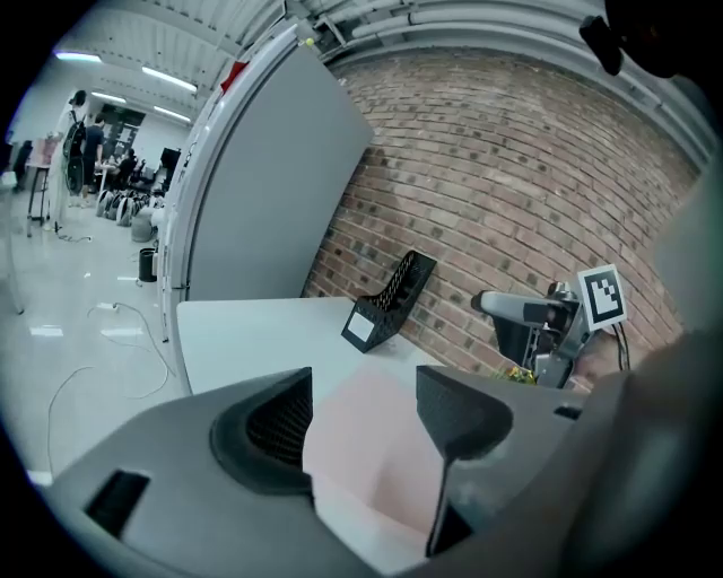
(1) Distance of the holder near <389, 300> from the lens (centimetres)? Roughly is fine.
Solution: 61
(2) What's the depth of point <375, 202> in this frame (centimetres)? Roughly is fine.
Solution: 69
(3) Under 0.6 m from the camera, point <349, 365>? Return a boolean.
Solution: True
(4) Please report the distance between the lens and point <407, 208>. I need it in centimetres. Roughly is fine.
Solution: 62
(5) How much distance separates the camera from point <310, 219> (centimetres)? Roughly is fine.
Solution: 63
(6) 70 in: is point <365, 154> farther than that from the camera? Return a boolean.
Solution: False
